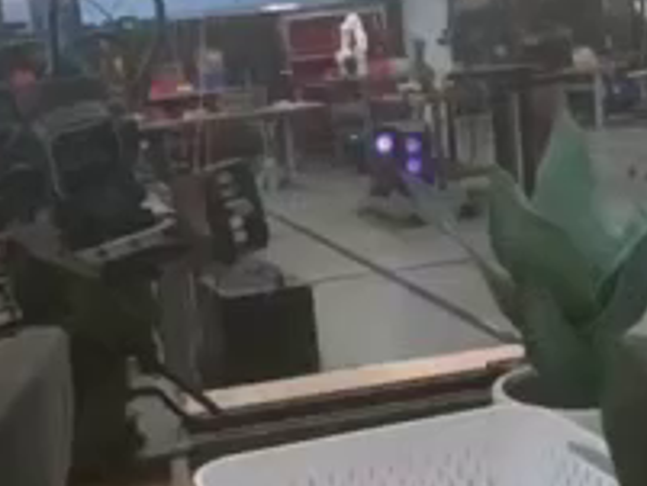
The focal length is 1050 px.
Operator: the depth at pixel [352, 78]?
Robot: Roughly 459.7 cm.
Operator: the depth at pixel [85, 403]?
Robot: Roughly 74.9 cm.
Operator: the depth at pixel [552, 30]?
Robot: Roughly 450.1 cm.
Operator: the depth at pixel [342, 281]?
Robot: Roughly 427.7 cm.
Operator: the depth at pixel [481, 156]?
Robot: Roughly 462.2 cm.
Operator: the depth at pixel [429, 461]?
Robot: Roughly 57.6 cm.
